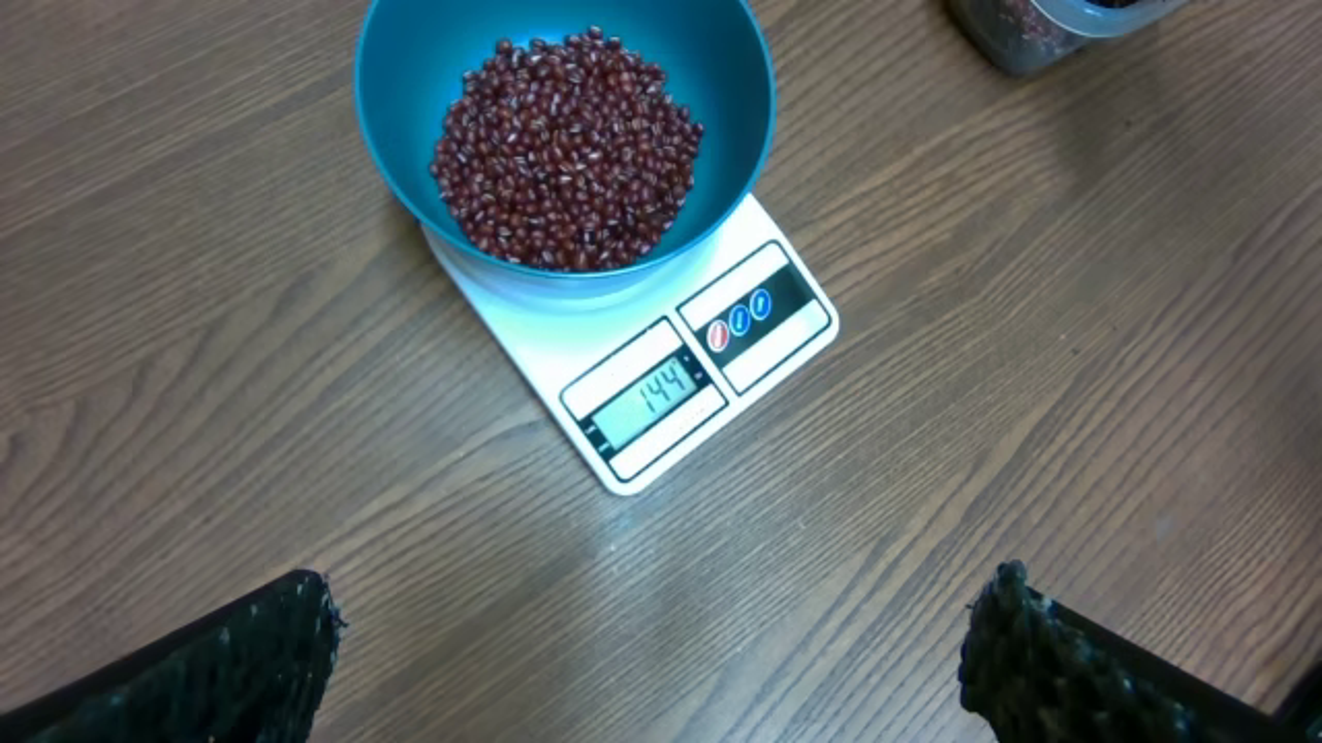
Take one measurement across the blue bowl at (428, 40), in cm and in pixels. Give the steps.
Physical size ≈ 15.8 cm
Edges: (366, 139), (771, 139)
Size in pixels = 771 - 366 = 405 px
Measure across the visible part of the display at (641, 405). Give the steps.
Physical size ≈ 5.0 cm
Edges: (604, 433), (686, 373)
Size in pixels = √((686 - 604)² + (433 - 373)²) = 102 px
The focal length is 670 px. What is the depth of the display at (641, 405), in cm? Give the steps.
Depth = focal length · physical size / size in pixels = 670 · 5.0 / 102 = 32.8 cm
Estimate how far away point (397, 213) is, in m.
0.351
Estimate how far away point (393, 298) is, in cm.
34.2
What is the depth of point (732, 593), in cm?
33.6
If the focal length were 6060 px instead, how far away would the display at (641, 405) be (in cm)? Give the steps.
Depth = focal length · physical size / size in pixels = 6060 · 5.0 / 102 = 297.1 cm
